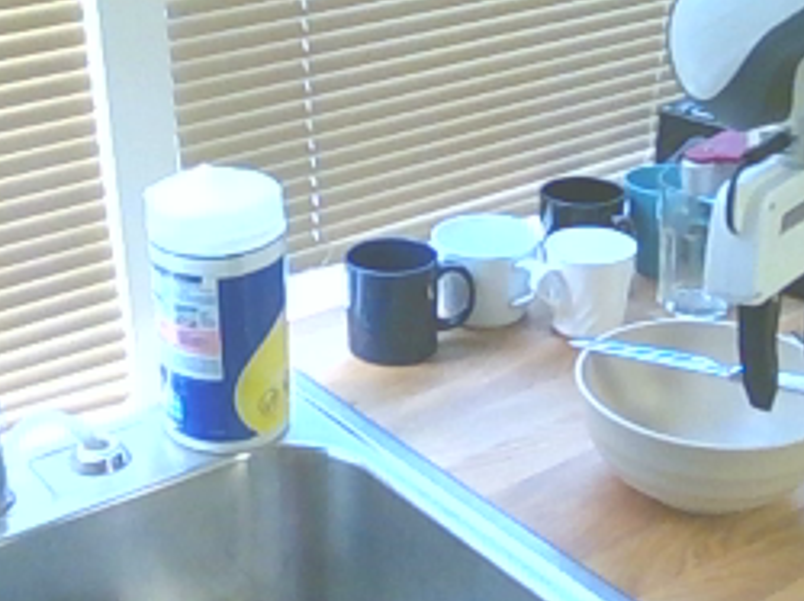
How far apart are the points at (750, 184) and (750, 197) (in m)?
0.010
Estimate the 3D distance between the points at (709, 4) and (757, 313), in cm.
24.3
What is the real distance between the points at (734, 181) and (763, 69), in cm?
13.2
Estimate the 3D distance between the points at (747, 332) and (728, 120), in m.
0.204
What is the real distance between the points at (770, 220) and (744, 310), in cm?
7.9
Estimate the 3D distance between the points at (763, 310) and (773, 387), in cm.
6.3
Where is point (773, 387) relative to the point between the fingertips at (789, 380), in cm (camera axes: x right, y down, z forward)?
-2.8, 0.0, -4.3
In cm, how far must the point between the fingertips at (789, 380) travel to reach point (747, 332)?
8.2
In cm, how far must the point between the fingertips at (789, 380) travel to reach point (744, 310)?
9.7
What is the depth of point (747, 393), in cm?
86.5
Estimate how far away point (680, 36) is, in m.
0.694
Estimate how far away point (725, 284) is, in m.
0.789
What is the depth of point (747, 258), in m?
0.774
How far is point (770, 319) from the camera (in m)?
0.824
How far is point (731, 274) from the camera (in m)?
0.784
